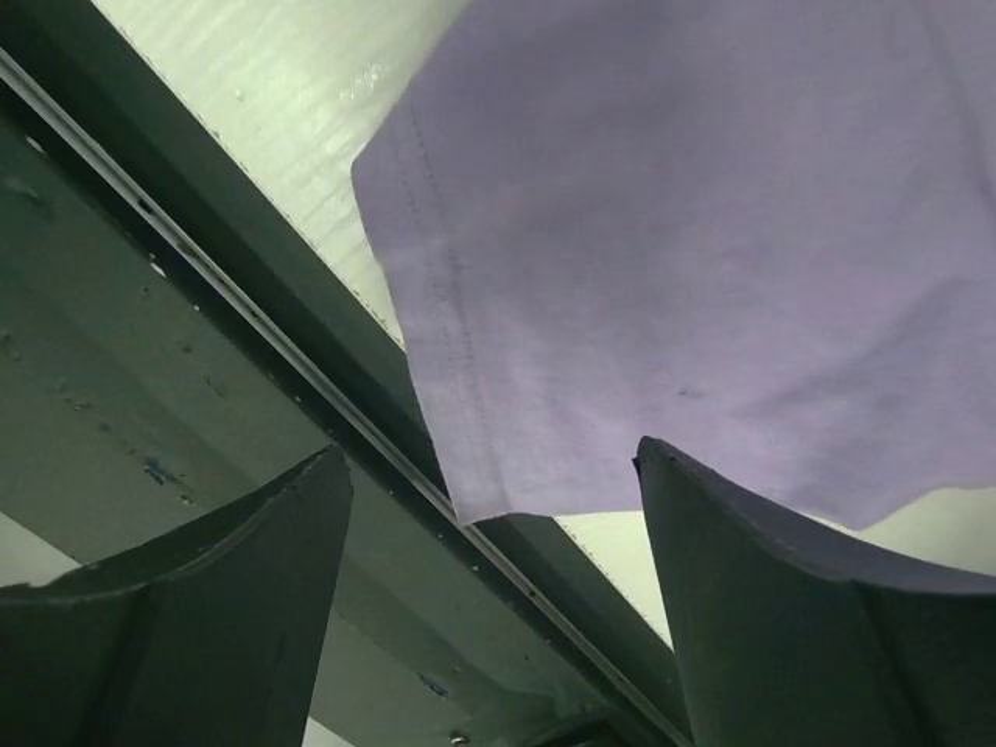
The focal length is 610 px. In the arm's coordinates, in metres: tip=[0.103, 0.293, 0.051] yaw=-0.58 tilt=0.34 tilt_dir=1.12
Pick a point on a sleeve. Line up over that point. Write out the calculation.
Sleeve: at (685, 265)
Spot straight below the gripper: (498, 365)
Offset right in the image ≈ 0.052 m
Offset up in the image ≈ 0.033 m
Image right, in the arm's axes = (cos(yaw), sin(yaw)) = (cos(-0.58), sin(-0.58)) = (0.836, -0.548)
Image up, in the arm's axes = (-sin(yaw), cos(yaw)) = (0.548, 0.836)
Move = offset right · image right + offset up · image up = 0.052 · (0.836, -0.548) + 0.033 · (0.548, 0.836) = (0.062, -0.001) m
Target = tip + move = (0.103, 0.293) + (0.062, -0.001) = (0.165, 0.292) m
Length of the move = √(0.062² + (-0.001)²) = 0.062 m
Lined up to begin with (within 0.02 m)? 0.062 ≥ 0.02, so no
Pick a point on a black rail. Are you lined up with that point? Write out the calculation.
Black rail: at (234, 327)
Spot straight below the gripper: (498, 365)
Offset right in the image ≈ -0.082 m
Offset up in the image ≈ 0.010 m
Image right, in the arm's axes = (cos(yaw), sin(yaw)) = (cos(-0.58), sin(-0.58)) = (0.836, -0.548)
Image up, in the arm's axes = (-sin(yaw), cos(yaw)) = (0.548, 0.836)
Move = offset right · image right + offset up · image up = -0.082 · (0.836, -0.548) + 0.010 · (0.548, 0.836) = (-0.063, 0.053) m
Target = tip + move = (0.103, 0.293) + (-0.063, 0.053) = (0.040, 0.346) m
Length of the move = √((-0.063)² + 0.053²) = 0.082 m
Lined up (within 0.02 m)? 0.082 ≥ 0.02, so no
